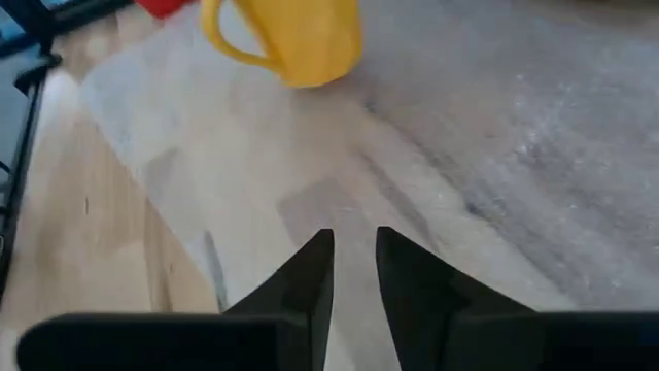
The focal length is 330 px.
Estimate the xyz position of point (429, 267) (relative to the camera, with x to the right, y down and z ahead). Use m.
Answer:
(0.023, 0.018, 0.075)

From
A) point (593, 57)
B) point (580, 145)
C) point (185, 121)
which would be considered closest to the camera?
point (580, 145)

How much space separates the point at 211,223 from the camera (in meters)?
0.22

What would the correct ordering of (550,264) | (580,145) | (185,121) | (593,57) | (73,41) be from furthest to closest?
(73,41) → (185,121) → (593,57) → (580,145) → (550,264)

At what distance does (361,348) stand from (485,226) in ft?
0.29

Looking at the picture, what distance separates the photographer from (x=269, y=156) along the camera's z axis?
0.805 ft

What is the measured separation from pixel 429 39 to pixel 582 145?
0.15 meters

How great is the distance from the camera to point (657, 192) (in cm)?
16.6

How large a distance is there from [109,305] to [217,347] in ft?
0.69

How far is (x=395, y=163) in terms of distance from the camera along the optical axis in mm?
215

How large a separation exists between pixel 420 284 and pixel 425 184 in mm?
138

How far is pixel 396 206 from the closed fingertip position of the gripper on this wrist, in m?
0.09

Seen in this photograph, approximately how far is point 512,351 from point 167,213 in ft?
0.77

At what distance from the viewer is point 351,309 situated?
0.17 m

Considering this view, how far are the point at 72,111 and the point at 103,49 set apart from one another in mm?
128

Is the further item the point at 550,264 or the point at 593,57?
the point at 593,57

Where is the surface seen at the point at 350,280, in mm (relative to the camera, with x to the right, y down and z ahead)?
(12, 49, 176)

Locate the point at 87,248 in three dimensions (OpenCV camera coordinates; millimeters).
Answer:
(-167, 43, 231)

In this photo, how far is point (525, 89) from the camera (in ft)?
0.74

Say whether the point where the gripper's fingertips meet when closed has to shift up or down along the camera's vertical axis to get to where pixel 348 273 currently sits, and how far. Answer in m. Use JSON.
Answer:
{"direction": "down", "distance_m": 0.028}

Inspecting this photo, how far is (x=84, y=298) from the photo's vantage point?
0.21m

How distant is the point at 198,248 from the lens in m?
0.21

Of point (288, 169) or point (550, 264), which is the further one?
point (288, 169)

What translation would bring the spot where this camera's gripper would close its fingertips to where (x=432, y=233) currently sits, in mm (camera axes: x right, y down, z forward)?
(46, 7, 72)

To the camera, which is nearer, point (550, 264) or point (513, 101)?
point (550, 264)

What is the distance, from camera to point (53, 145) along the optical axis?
319 mm

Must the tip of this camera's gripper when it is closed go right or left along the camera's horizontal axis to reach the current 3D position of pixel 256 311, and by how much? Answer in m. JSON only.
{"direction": "left", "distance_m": 0.022}
